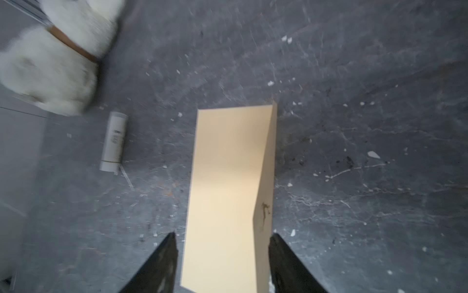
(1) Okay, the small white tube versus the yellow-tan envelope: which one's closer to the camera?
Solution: The yellow-tan envelope.
